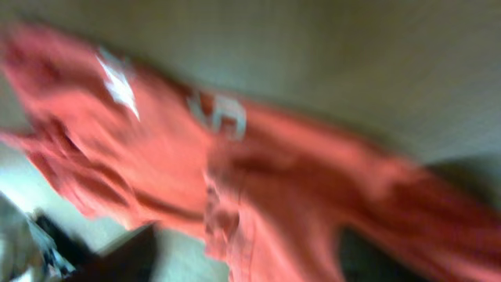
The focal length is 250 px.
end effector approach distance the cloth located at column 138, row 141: 11.2 cm
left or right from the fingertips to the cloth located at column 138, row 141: left
